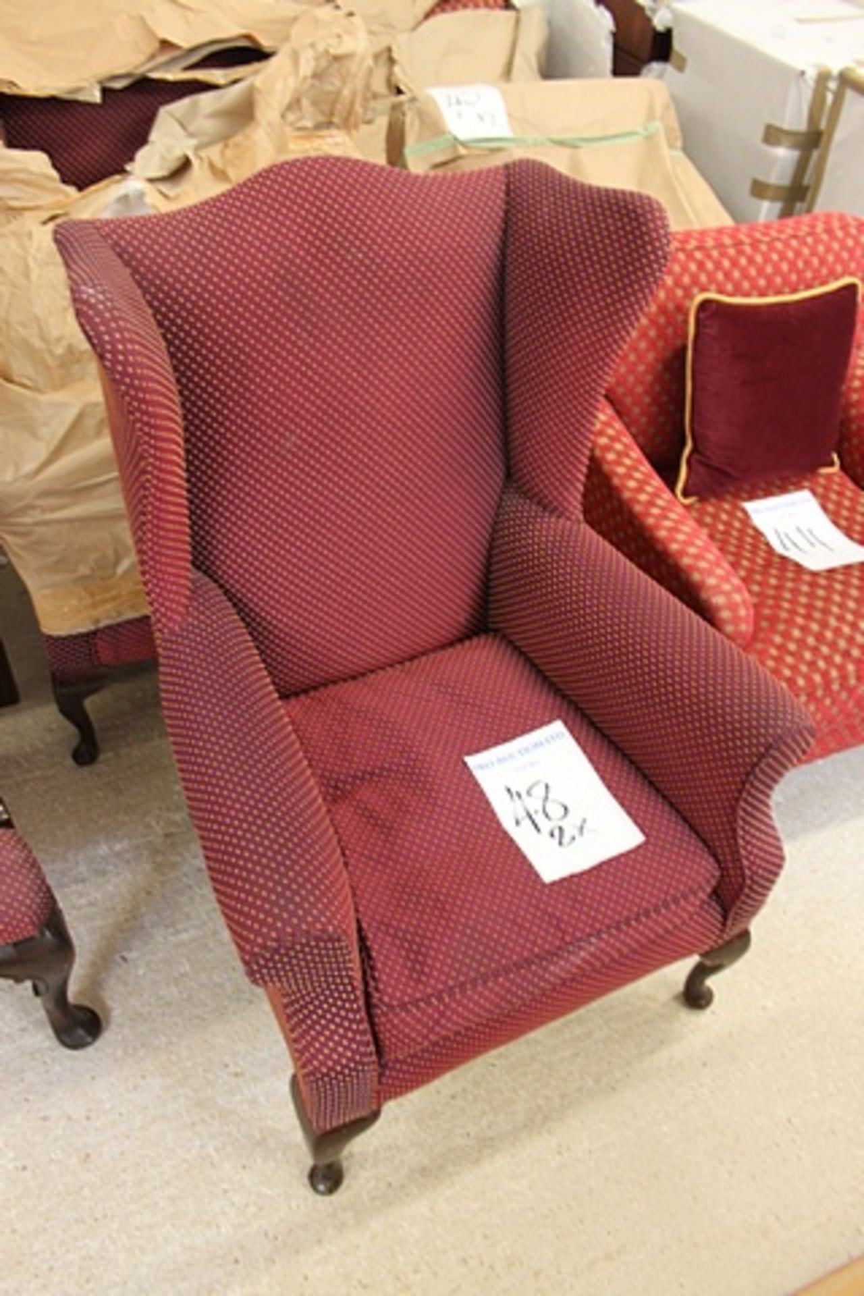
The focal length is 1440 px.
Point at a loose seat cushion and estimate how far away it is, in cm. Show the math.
Position in the image: (462, 853)
Opposite edges: (360, 678), (562, 1008)
Span in pixels = sqrt((562 - 360)^2 + (1008 - 678)^2) = 387 px
Physical span: about 44.2 cm
Depth = focal length * physical span / span in pixels = 1440 * 44.2 / 387 = 164.5 cm
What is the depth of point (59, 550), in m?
2.006
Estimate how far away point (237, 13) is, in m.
2.271
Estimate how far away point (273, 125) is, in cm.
218.2
